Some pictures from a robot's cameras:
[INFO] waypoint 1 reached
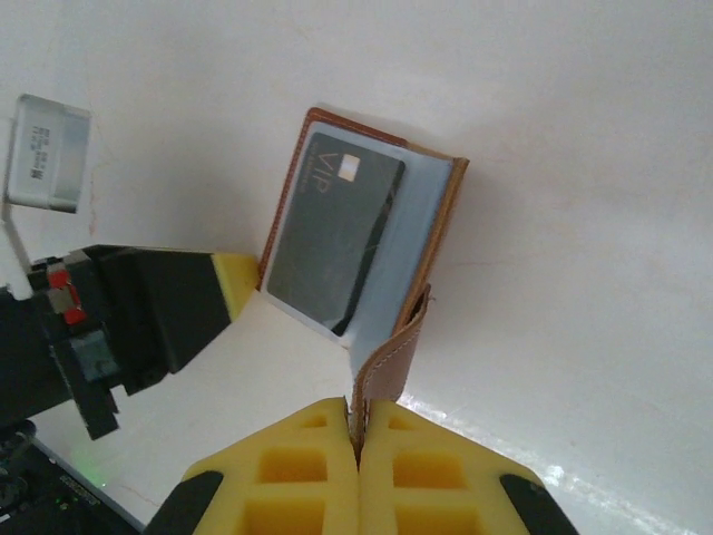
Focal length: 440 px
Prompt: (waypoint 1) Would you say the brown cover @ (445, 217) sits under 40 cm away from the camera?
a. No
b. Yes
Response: b.

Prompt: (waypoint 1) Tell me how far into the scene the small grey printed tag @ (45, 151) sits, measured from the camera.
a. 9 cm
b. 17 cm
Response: b.

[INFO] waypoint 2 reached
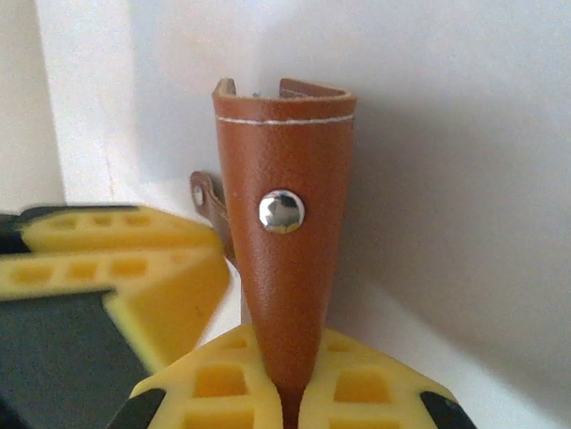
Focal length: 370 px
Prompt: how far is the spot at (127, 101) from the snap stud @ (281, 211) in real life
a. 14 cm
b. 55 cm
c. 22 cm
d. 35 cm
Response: c.

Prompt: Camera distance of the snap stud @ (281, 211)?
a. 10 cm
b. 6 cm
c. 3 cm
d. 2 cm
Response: b.

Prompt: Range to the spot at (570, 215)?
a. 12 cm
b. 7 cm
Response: b.

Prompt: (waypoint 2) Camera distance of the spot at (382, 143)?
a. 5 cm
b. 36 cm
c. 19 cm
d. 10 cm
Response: d.

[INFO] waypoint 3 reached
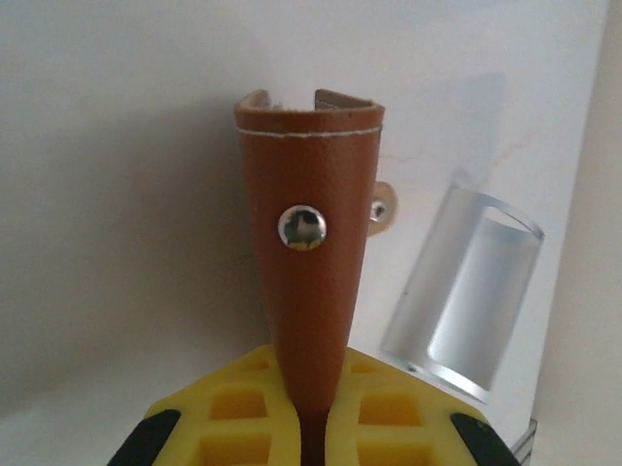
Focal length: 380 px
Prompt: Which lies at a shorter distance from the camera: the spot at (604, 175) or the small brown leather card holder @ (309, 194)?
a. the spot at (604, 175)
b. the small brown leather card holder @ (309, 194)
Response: b.

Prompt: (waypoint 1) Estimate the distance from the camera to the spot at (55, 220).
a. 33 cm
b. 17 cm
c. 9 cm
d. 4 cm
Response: a.

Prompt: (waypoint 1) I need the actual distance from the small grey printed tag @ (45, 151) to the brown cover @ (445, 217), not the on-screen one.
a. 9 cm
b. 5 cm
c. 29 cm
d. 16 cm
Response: d.

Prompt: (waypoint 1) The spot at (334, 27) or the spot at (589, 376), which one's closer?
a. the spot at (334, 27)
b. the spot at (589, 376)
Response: b.

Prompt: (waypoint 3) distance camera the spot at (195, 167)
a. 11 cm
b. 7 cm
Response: a.

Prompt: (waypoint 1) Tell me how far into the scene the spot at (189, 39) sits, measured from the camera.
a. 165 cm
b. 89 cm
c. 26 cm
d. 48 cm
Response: c.

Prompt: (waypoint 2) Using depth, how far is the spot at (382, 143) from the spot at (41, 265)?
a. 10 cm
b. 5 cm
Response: a.

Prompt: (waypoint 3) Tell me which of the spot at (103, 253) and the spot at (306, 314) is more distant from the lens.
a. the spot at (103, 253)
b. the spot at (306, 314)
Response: a.

